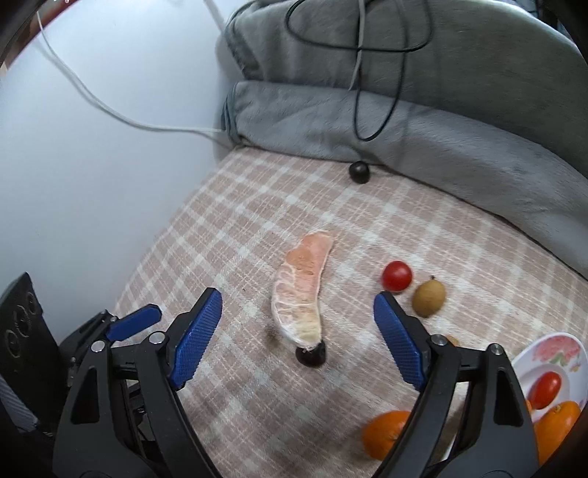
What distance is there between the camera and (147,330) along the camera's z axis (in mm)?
215

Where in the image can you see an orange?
(556, 426)

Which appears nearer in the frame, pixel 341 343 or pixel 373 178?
pixel 341 343

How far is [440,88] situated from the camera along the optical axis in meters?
0.156

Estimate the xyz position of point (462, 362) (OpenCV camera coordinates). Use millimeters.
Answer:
(61, 48, 55)

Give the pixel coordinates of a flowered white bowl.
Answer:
[543,349]

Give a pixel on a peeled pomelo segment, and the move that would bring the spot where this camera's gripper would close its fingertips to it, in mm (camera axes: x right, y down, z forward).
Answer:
(301, 294), offset (4, 12, 44)

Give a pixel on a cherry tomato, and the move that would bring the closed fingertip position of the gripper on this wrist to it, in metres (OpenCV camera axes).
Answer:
(397, 276), offset (0.075, -0.003, 0.027)

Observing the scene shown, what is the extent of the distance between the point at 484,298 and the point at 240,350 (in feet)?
0.712

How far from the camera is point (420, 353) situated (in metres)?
0.064

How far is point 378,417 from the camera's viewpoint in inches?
4.53

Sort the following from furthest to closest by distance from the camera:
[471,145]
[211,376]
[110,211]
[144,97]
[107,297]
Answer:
[107,297] → [110,211] → [144,97] → [211,376] → [471,145]

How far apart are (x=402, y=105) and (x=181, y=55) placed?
1.007 feet

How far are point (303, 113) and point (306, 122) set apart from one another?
16 millimetres

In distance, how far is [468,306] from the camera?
0.138m

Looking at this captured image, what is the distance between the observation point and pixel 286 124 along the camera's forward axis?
0.281 metres

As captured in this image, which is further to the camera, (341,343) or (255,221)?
(255,221)

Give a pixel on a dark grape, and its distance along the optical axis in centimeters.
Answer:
(311, 355), 14.7 centimeters

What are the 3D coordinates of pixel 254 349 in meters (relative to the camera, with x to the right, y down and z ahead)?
(-0.036, 0.101, 0.175)

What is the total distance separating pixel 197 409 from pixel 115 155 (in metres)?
0.321

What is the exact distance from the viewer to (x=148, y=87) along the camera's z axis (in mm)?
215

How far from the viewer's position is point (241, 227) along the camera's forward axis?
10.00 inches
